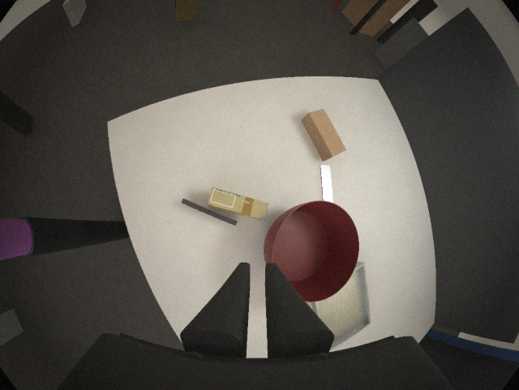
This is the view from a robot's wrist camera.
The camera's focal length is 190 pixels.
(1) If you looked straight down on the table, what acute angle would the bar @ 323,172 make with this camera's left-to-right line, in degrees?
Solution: 88°
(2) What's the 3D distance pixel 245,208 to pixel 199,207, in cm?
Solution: 7.6 centimetres
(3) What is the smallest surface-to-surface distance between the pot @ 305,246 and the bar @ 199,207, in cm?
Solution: 5.4 centimetres
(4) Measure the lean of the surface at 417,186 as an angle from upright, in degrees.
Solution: 90°
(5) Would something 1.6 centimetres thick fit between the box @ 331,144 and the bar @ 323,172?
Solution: No
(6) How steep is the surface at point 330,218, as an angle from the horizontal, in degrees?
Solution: 79°
